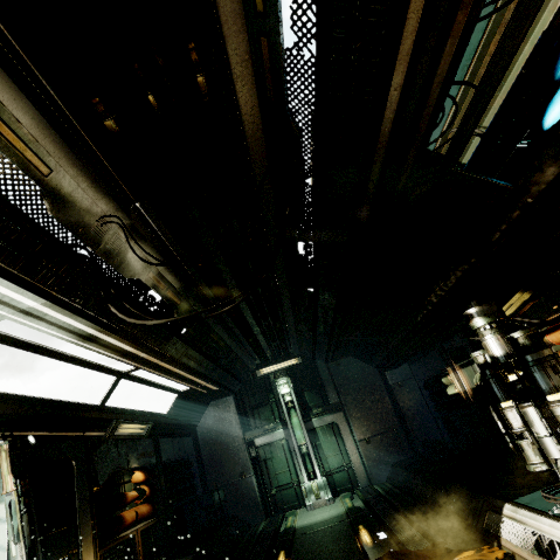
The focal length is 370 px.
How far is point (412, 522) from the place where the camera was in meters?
7.39

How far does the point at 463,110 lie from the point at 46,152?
435 cm

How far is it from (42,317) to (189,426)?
378 inches

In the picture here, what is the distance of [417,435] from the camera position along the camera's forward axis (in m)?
12.9

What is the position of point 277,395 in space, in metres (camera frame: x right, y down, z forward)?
(-0.14, 4.17, 13.70)

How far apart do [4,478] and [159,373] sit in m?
3.42

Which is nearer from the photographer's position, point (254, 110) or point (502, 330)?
point (254, 110)

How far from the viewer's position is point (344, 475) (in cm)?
1267

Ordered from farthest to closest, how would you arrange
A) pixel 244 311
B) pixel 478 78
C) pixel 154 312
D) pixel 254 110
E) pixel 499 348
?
pixel 244 311 → pixel 154 312 → pixel 499 348 → pixel 478 78 → pixel 254 110

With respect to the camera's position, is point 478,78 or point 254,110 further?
point 478,78

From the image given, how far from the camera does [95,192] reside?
361 cm

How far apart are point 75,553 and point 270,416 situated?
825 cm

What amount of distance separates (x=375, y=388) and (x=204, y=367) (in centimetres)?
692

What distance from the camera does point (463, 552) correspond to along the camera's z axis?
203 inches

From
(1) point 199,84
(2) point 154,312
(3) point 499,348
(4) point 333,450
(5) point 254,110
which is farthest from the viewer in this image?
(4) point 333,450

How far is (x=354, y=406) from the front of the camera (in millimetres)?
13397

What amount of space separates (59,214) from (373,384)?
1231 cm

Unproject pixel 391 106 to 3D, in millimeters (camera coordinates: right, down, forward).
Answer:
(862, -1362, 2950)

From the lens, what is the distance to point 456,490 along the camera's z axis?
23.3 ft

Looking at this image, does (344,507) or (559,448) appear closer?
(559,448)

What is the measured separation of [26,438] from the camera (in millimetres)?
5476

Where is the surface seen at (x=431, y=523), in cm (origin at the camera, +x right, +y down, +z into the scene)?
(272, 439, 710)

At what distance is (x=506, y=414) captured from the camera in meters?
5.17
